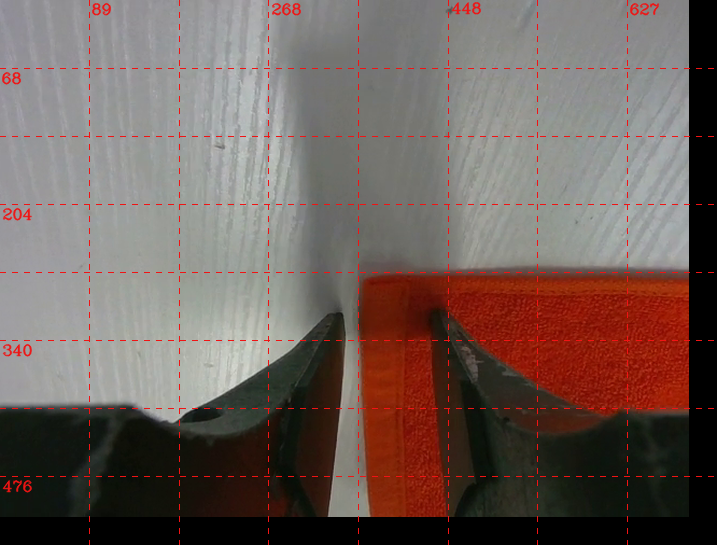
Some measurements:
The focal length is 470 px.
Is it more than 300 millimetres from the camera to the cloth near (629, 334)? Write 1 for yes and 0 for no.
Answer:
0
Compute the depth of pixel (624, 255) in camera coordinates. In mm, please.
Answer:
128 millimetres
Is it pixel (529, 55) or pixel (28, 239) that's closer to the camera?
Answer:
pixel (529, 55)
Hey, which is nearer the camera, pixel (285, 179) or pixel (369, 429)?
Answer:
pixel (285, 179)
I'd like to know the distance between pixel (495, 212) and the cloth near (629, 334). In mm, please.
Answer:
66 millimetres
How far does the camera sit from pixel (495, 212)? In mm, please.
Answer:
122 millimetres
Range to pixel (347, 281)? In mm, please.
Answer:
137 millimetres
